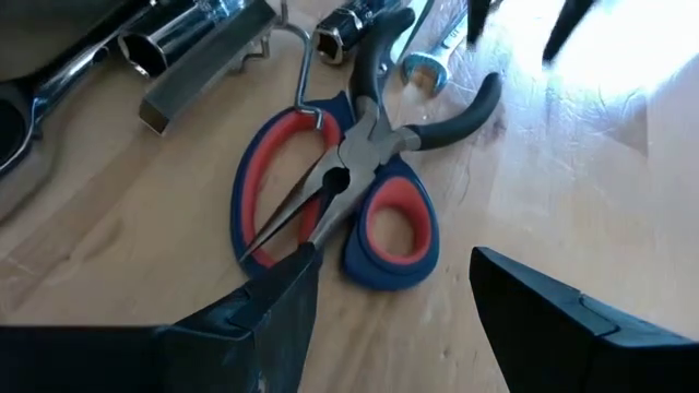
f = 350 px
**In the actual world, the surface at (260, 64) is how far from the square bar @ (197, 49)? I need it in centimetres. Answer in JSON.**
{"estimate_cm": 3.7}

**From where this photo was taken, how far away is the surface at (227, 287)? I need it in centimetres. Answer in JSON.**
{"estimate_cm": 12.2}

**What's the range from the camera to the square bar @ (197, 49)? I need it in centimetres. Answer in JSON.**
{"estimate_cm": 13.4}

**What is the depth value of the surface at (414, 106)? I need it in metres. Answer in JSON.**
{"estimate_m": 0.178}

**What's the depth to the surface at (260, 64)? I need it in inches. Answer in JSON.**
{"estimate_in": 6.6}

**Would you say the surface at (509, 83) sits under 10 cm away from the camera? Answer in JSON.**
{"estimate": false}

